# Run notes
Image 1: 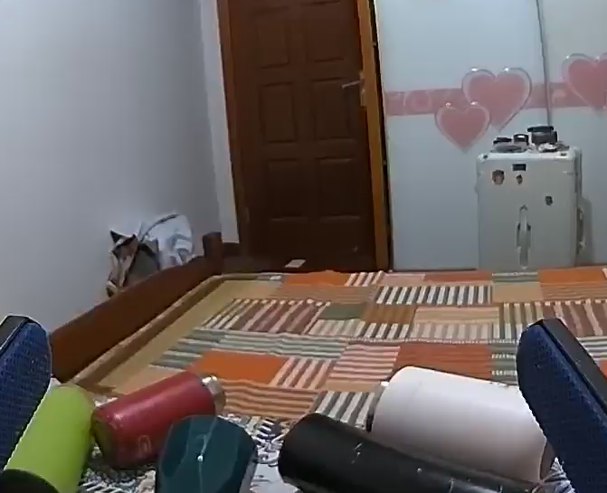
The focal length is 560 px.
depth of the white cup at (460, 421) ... 375 millimetres
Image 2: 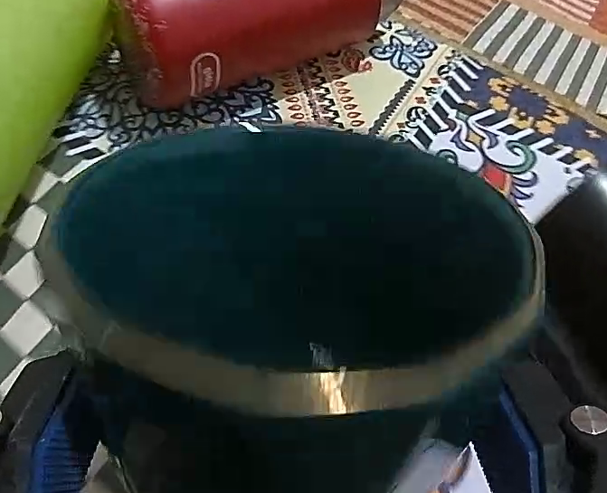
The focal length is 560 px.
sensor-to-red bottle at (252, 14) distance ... 201 millimetres
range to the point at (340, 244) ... 114 millimetres
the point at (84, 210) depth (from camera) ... 84 millimetres
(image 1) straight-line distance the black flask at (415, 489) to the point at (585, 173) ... 2096 millimetres
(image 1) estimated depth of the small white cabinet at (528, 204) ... 1809 millimetres
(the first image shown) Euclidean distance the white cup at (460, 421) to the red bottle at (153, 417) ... 260 millimetres
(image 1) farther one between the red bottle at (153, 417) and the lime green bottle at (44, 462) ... the red bottle
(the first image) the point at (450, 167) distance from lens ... 2241 millimetres
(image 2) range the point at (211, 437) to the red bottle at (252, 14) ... 177 millimetres
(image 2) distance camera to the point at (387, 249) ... 111 millimetres
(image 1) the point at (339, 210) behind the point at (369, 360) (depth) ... 1957 millimetres
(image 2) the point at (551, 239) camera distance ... 143 millimetres
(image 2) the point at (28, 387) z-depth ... 86 millimetres
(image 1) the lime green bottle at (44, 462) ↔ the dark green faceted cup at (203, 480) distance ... 124 millimetres
